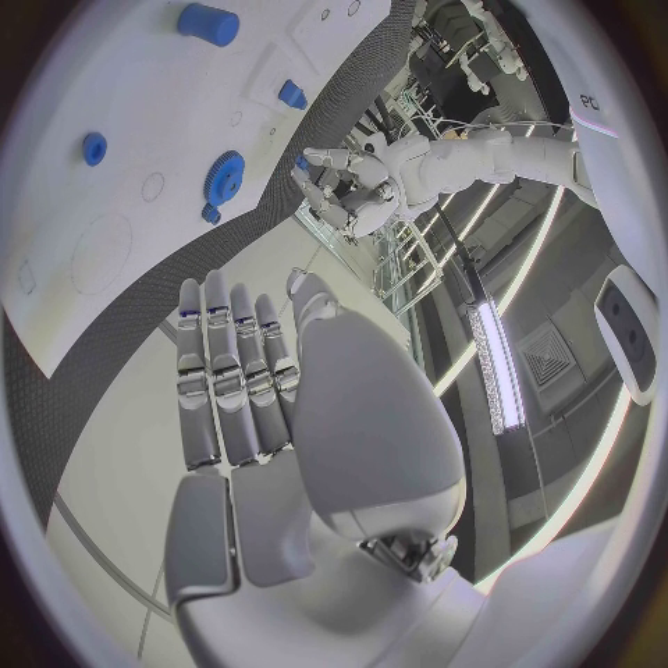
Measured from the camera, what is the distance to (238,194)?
0.25 metres

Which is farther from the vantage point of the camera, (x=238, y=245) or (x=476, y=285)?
(x=476, y=285)

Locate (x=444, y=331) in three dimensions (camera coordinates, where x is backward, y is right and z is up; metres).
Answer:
(-2.242, 1.566, 0.008)

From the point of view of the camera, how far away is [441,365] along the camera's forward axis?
6.686ft

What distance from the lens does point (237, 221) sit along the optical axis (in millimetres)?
314

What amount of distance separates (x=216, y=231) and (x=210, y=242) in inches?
0.74

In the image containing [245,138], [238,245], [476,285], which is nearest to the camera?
[245,138]

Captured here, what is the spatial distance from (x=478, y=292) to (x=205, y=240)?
805 millimetres

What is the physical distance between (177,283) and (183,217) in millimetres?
109

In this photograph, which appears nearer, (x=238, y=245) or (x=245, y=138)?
(x=245, y=138)

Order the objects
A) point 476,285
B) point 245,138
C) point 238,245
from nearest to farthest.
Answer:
1. point 245,138
2. point 238,245
3. point 476,285

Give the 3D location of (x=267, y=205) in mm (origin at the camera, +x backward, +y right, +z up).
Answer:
(-399, -144, 245)

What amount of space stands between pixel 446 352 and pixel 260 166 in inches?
97.56

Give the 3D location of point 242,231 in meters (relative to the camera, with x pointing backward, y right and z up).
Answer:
(-0.368, -0.188, 0.179)

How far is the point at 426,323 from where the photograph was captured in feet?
7.99

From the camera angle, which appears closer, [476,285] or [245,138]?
[245,138]

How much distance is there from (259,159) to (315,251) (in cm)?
109.3

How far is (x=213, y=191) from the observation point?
0.17 meters

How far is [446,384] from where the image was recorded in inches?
60.15

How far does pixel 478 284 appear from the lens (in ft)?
1.82

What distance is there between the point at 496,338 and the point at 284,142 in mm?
728

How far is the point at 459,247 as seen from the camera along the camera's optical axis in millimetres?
598

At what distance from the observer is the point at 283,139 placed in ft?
0.78
